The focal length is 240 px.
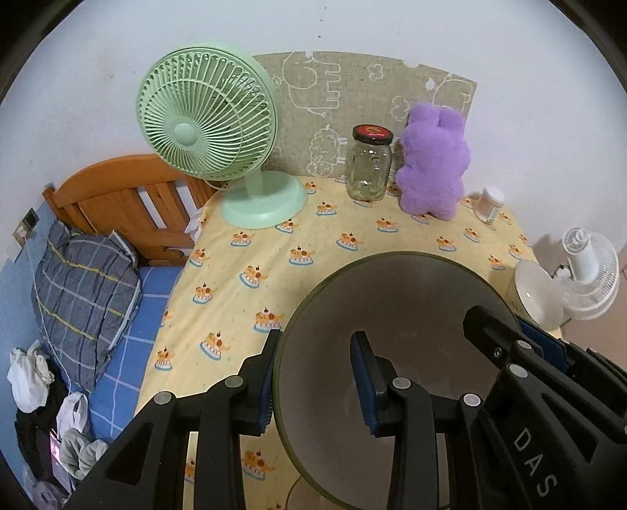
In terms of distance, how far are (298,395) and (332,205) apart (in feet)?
1.303

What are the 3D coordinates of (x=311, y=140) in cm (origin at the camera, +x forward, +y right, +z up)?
(44.5, -0.9, 27.7)

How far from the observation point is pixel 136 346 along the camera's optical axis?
0.575 meters

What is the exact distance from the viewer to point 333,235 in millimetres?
402

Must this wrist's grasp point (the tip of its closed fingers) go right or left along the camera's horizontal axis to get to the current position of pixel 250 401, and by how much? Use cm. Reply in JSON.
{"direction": "left", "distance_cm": 2.1}

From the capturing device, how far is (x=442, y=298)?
0.392ft

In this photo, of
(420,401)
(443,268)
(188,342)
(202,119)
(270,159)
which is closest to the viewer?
(420,401)

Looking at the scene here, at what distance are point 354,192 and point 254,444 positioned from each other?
1.451 feet

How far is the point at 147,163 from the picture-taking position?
453 mm

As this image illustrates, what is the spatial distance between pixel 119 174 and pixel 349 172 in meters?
0.637

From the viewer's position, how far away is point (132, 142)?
0.419 metres

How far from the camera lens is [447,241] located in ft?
1.297

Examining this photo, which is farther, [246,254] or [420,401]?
[246,254]

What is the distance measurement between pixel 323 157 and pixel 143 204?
0.583 m

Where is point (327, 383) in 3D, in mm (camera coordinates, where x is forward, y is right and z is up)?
(112, 6, -55)

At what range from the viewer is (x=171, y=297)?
0.334 meters

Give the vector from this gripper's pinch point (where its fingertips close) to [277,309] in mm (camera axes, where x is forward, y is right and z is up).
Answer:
(193, -53, -14)

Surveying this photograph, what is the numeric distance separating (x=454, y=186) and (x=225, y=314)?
438mm

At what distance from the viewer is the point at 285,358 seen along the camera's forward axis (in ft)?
0.295

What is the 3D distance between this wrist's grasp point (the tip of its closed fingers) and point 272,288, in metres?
0.222

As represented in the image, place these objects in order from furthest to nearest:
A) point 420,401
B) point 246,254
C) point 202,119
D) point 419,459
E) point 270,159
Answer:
point 270,159, point 246,254, point 202,119, point 420,401, point 419,459

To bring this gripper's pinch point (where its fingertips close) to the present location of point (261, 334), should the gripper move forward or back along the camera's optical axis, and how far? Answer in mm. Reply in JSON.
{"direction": "forward", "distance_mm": 173}

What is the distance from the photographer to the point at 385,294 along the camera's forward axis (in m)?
0.123

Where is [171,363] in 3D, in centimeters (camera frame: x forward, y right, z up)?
(27.1, -19.8, -12.2)

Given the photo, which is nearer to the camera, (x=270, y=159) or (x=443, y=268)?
(x=443, y=268)

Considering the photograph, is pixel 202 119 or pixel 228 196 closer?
pixel 202 119

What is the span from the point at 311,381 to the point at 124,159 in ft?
2.335
